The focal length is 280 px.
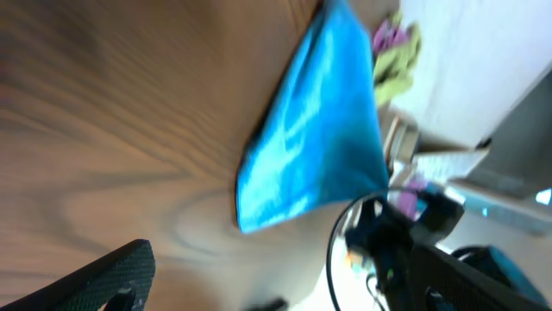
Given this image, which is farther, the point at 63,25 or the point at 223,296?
the point at 223,296

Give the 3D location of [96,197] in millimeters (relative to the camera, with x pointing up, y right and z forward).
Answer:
(-26, -113, 173)

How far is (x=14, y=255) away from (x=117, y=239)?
5.7 cm

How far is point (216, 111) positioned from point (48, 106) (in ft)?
0.398

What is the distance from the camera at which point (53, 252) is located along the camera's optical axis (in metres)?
0.161

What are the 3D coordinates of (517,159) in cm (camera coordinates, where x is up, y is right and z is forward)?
(-2.3, 174.4, 201.7)

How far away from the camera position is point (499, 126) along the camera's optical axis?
112.8 centimetres

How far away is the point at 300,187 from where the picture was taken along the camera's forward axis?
1.243ft

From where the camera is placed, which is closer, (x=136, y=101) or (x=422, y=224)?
(x=136, y=101)

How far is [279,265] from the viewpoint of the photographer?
1.734ft

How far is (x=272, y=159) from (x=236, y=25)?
149mm

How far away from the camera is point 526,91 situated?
83.9 cm

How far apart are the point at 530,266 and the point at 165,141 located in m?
3.528

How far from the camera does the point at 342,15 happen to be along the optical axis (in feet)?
0.992

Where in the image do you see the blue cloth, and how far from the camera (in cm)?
(315, 148), 37.1 cm

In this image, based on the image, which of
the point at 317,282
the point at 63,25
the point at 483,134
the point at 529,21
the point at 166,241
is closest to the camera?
the point at 63,25

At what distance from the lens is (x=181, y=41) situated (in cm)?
18.8

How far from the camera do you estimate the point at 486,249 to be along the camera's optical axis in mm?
248
